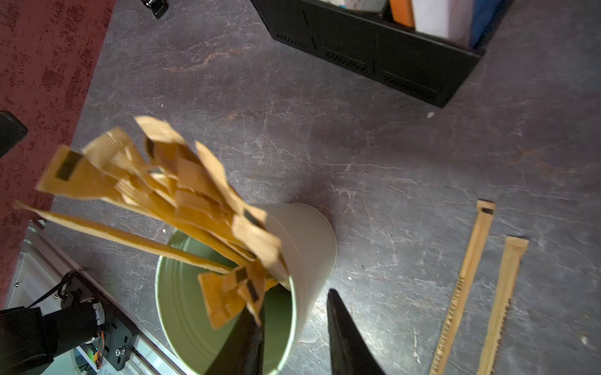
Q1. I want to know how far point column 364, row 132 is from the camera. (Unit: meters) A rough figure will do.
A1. 0.26 meters

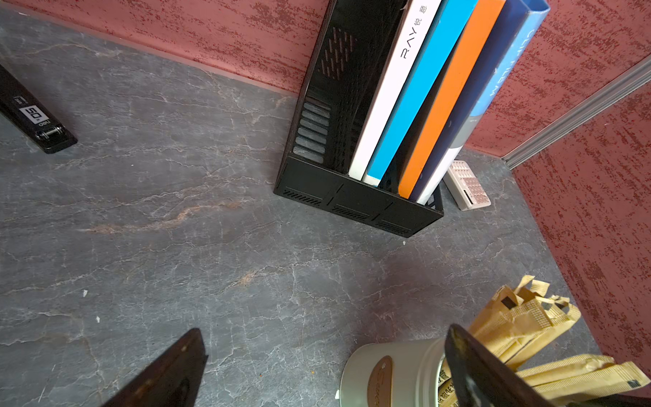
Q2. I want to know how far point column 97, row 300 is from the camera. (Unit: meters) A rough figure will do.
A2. 0.24 meters

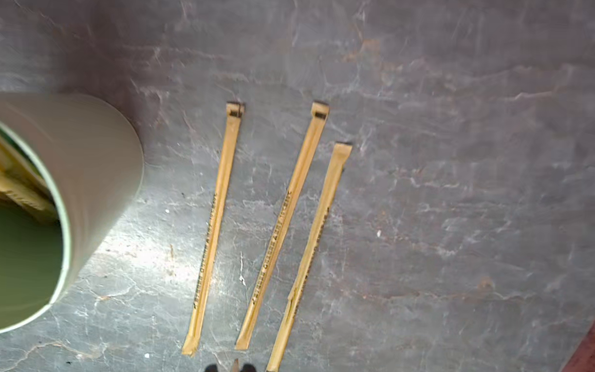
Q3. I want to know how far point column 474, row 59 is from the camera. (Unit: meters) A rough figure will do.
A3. 0.33 meters

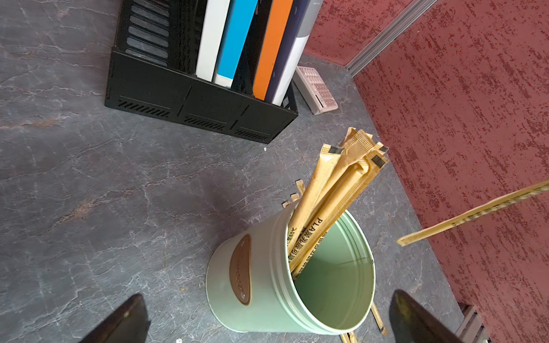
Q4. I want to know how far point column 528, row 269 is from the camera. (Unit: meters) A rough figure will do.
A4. 0.58 meters

